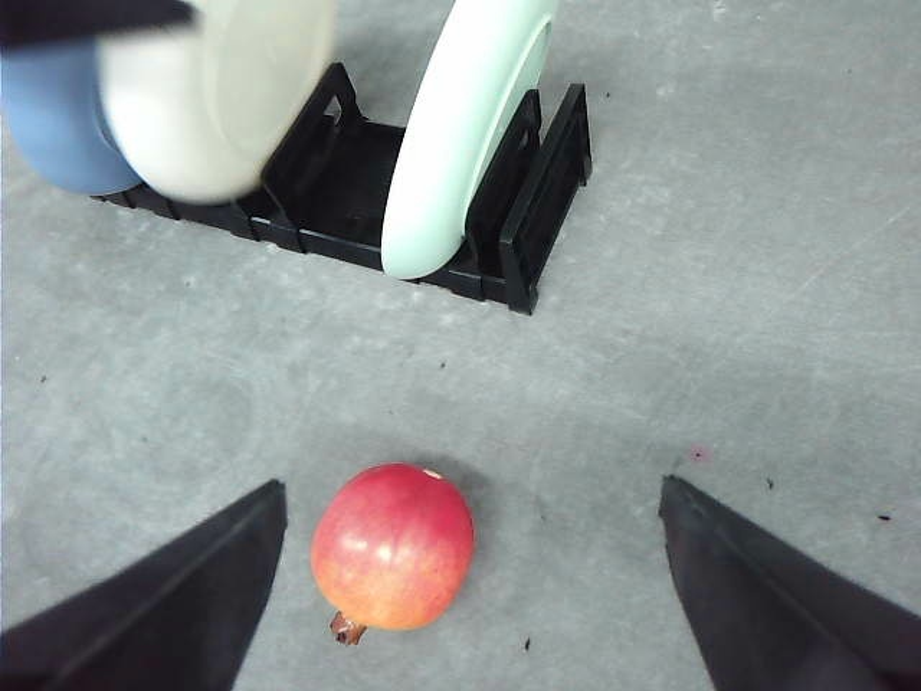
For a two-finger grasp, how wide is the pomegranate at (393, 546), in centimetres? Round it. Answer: It's about 8 centimetres across.
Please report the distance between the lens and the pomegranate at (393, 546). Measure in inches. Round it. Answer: It's roughly 12 inches from the lens.
